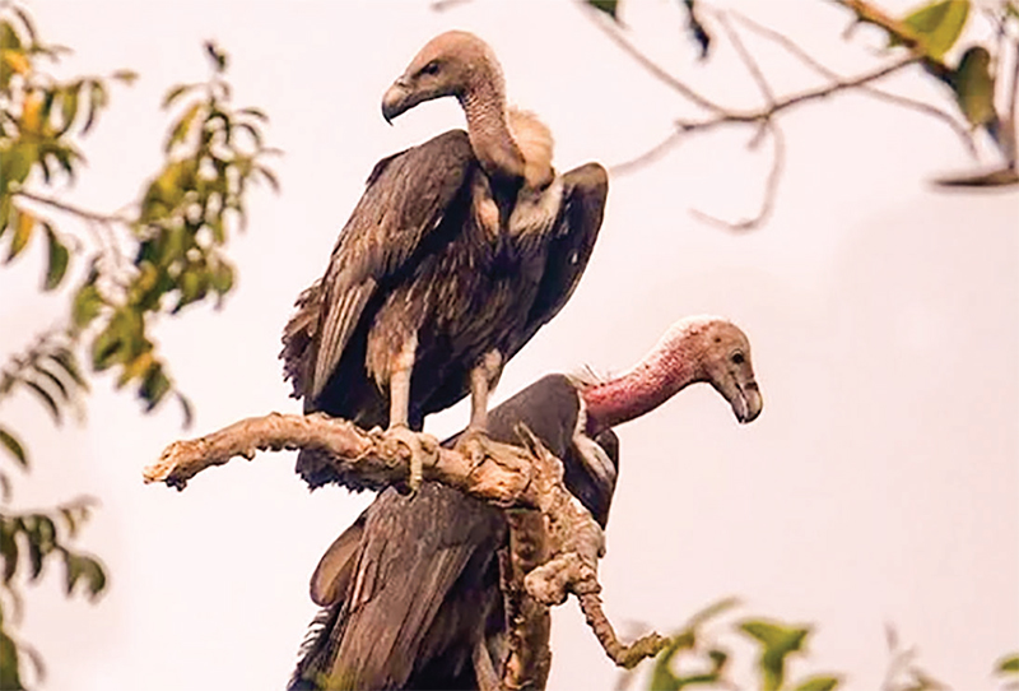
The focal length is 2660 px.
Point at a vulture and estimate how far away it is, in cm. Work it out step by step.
Location: (441, 260)
Edges: (326, 482), (517, 111)
Apparent size = √((517 - 326)² + (482 - 111)²) = 417 px
Real size ≈ 58.9 cm
Depth = focal length · real size / apparent size = 2660 · 58.9 / 417 = 375.7 cm
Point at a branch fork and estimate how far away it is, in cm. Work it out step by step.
Location: (498, 482)
Edges: (173, 444), (666, 639)
Apparent size = √((666 - 173)² + (639 - 444)²) = 530 px
Real size ≈ 71.8 cm
Depth = focal length · real size / apparent size = 2660 · 71.8 / 530 = 360.4 cm
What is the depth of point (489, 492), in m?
3.637
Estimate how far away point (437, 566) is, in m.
3.785
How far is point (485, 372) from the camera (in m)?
3.829
